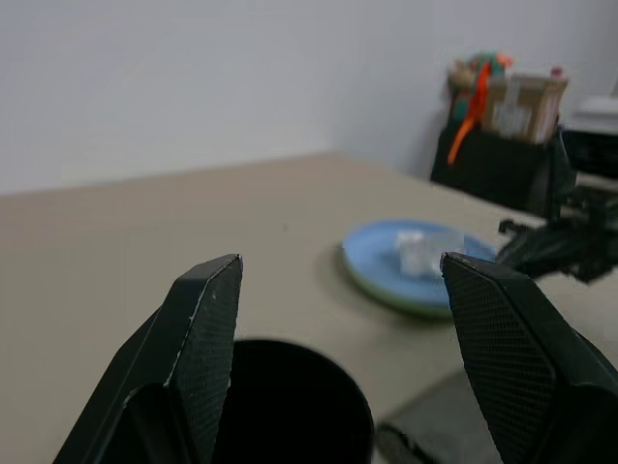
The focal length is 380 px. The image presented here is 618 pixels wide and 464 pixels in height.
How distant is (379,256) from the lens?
46.4 centimetres

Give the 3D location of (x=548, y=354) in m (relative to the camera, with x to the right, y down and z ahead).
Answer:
(0.039, 0.020, 0.060)

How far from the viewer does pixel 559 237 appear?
9.36 inches

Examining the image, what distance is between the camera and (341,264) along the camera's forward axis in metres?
0.459

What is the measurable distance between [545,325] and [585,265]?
23.1 cm

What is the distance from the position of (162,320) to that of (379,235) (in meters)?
0.456

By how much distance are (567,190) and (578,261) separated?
5.0 cm

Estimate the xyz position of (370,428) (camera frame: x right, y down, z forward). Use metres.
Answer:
(0.023, 0.075, 0.143)

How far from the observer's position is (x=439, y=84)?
3.513 ft

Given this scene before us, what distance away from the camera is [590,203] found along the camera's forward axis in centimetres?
23.9

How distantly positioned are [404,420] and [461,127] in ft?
3.390

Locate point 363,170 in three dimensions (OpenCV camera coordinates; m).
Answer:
(0.128, -0.140, 0.881)

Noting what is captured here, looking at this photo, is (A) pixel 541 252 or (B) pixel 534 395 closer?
(B) pixel 534 395

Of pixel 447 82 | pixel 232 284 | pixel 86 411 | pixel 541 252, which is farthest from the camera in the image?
pixel 447 82

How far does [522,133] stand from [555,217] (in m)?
0.860

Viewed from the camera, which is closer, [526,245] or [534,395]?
[534,395]

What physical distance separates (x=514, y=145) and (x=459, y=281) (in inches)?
41.91

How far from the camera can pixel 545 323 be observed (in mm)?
65

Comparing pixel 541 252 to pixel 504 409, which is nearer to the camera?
pixel 504 409

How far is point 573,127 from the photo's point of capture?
0.787 ft

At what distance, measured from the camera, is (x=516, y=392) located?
0.068 meters

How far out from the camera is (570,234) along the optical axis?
0.239 metres

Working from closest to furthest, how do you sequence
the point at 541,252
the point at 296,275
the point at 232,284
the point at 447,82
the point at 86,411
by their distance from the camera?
the point at 86,411
the point at 232,284
the point at 541,252
the point at 296,275
the point at 447,82
